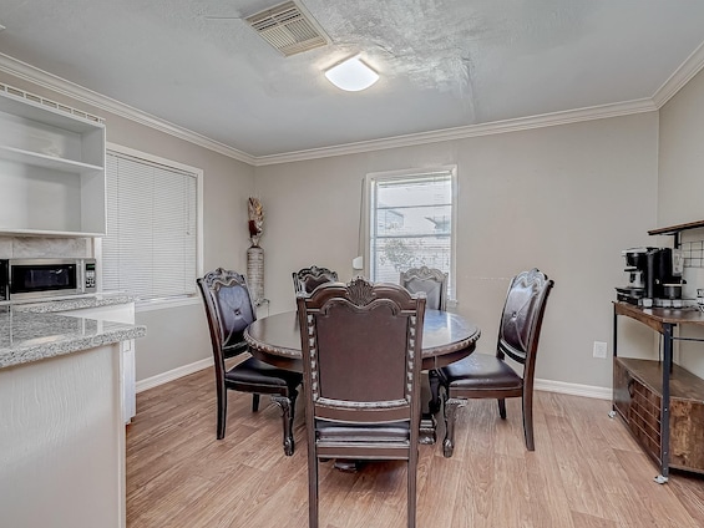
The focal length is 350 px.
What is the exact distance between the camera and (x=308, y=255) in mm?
4267

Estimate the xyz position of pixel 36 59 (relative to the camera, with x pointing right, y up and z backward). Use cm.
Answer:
(-201, 131, -237)

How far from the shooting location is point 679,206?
2.42m

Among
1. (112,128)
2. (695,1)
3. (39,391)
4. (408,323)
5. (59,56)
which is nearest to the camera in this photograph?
(39,391)

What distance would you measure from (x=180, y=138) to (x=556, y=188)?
3609 millimetres

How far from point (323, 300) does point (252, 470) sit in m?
1.24

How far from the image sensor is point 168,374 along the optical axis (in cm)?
348

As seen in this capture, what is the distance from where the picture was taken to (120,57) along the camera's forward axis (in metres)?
2.33

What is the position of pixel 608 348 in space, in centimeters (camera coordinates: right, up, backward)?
(217, -71, -290)

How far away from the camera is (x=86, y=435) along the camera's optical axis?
1.07 metres

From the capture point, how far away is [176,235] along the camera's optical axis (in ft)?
12.0

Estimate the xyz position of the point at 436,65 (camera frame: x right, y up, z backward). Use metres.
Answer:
(0.56, 1.31, -2.32)

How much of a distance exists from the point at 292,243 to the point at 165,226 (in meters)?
1.37

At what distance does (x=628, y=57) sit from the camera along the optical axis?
2172mm

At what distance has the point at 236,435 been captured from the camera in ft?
7.91

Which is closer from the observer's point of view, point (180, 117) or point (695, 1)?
point (695, 1)

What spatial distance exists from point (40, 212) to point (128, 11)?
1561mm

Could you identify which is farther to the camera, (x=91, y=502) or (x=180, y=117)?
(x=180, y=117)

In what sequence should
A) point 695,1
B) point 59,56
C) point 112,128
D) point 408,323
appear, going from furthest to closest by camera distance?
point 112,128
point 59,56
point 695,1
point 408,323

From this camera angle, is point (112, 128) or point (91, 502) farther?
point (112, 128)

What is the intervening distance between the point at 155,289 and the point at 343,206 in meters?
2.08

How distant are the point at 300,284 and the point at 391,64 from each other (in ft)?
6.46

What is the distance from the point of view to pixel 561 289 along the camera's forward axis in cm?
307
